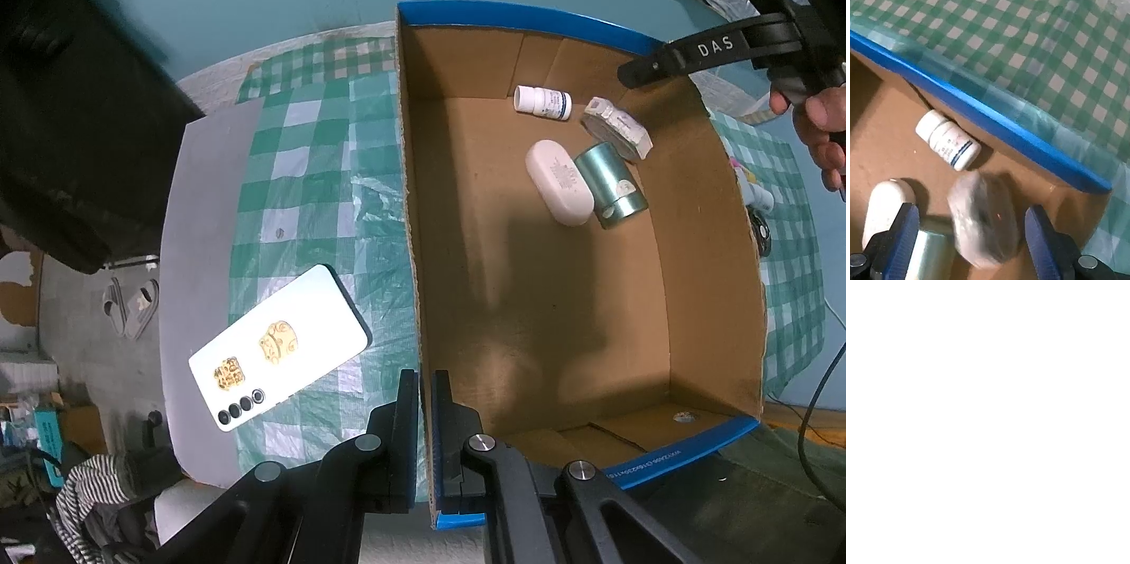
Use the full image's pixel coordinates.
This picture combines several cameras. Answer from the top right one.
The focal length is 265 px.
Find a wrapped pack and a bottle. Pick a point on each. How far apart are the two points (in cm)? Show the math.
Wrapped pack: pixel (983, 221), depth: about 19.2 cm
Bottle: pixel (948, 146), depth: about 20.2 cm
Difference across the image: about 6.2 cm
Depth difference = 20.2 - 19.2 = 1.0 cm
Total distance = sqrt(difference across the image^2 + depth difference^2) = sqrt(6.2^2 + 1.0^2) = 6.3 cm
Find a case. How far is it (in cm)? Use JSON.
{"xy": [887, 210], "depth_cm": 19.7}
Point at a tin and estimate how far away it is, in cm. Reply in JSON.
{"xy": [928, 268], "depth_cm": 18.0}
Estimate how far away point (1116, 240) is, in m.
0.20
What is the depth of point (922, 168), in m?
0.23
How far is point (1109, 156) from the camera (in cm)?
21.2
